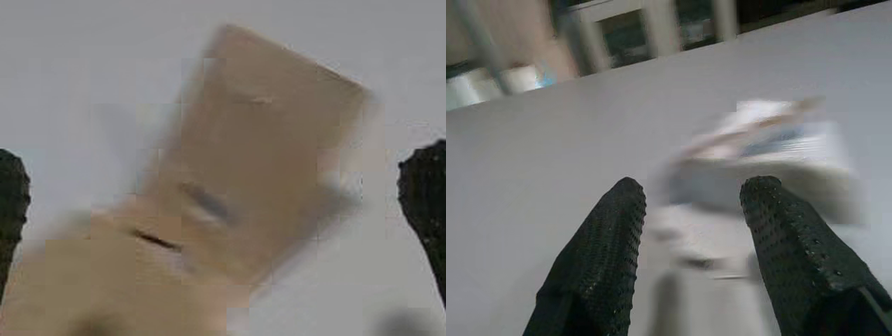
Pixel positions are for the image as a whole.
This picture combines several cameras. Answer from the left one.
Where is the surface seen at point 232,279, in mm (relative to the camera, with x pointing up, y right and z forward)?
(-32, 2, 169)

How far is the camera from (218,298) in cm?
16.4

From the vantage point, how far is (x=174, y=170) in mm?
187

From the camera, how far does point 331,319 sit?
160 mm

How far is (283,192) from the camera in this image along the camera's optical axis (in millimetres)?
167

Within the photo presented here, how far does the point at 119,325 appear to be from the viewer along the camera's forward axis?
0.154 m

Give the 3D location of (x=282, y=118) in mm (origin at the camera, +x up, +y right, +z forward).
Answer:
(15, 17, 169)

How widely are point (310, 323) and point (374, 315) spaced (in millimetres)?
17

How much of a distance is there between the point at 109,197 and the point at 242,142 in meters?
0.053

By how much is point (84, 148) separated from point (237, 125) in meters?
0.070

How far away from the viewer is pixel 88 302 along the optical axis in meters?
0.159

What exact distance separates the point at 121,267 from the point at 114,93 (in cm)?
10.0

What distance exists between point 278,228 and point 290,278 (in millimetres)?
15

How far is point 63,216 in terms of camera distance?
19.0 centimetres

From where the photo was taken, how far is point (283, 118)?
0.554 feet

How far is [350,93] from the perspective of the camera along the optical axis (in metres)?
0.160

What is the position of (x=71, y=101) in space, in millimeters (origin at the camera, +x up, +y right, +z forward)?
(29, -65, 241)
